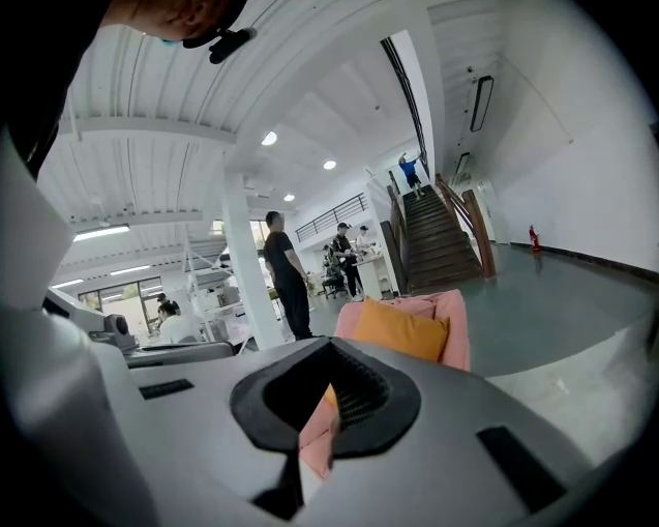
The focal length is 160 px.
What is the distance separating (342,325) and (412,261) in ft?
8.801

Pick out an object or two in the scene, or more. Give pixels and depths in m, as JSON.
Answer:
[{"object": "cushion", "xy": [401, 327], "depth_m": 0.544}]

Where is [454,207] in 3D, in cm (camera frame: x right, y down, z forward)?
(286.3, -128.3, 290.9)

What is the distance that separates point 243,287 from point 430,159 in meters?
4.409

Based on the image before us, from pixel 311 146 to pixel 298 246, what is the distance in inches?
204.65

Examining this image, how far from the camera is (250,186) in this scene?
20.011 ft

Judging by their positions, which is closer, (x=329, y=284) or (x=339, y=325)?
(x=339, y=325)

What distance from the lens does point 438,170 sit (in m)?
3.091

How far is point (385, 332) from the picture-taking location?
1.837 feet

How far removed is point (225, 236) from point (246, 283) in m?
0.775

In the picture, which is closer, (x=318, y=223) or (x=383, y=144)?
(x=383, y=144)

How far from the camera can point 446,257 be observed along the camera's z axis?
2476mm

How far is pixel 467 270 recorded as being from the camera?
2.029 meters

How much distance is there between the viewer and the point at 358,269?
268.1 cm

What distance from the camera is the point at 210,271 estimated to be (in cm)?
153.9

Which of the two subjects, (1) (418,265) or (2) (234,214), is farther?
(1) (418,265)

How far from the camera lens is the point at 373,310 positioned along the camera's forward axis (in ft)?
2.098

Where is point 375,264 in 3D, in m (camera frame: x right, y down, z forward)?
(0.824, 0.019, 2.770)
